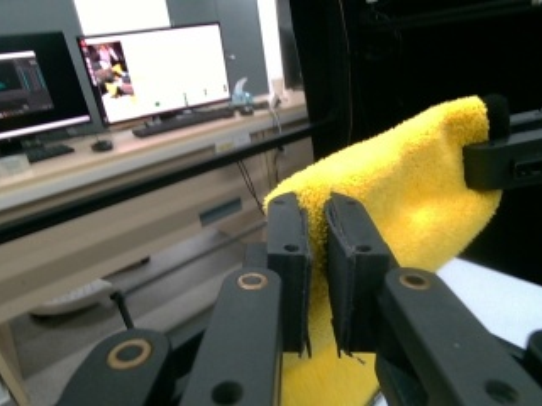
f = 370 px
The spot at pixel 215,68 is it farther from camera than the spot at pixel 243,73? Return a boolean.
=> false
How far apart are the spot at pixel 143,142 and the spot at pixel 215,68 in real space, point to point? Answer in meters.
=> Somewhere around 0.57 meters.
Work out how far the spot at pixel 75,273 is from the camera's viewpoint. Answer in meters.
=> The depth is 1.27 meters.
